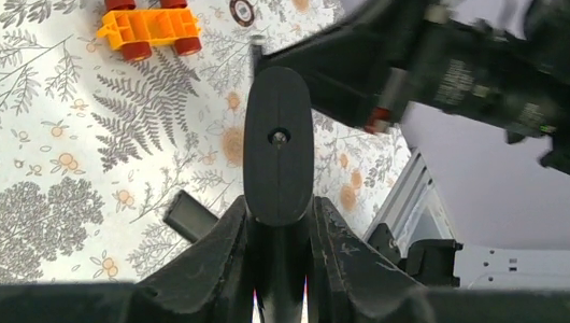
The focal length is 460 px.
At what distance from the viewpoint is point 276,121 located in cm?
9.9

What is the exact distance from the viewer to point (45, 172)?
1.240ft

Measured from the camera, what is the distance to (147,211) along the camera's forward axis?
44.0 centimetres

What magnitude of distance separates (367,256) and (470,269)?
511mm

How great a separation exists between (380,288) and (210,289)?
0.091 ft

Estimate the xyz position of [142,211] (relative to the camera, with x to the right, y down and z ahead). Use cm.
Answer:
(-13.3, 4.7, 43.6)

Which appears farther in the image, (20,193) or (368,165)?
(368,165)

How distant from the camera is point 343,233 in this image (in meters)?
0.107

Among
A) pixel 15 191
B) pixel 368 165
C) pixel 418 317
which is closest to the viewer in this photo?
pixel 418 317

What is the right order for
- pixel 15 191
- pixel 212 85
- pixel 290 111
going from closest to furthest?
pixel 290 111, pixel 15 191, pixel 212 85

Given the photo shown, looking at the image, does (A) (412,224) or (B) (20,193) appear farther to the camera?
(A) (412,224)

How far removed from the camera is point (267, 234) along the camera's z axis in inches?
3.69

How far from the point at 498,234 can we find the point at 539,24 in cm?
72.2

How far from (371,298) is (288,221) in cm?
2.6

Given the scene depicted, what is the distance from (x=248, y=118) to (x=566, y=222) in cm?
88.7

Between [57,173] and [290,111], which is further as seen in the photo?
[57,173]

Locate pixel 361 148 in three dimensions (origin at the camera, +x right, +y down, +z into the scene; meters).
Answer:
(0.124, -0.022, 0.742)

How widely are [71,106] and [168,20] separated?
13.4cm

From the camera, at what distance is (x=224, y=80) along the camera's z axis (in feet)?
1.787

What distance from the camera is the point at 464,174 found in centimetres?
87.0

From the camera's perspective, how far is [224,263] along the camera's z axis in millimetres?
90

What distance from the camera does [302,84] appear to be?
0.338 ft

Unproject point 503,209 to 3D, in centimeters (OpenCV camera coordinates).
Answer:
(41.4, 9.0, 86.6)
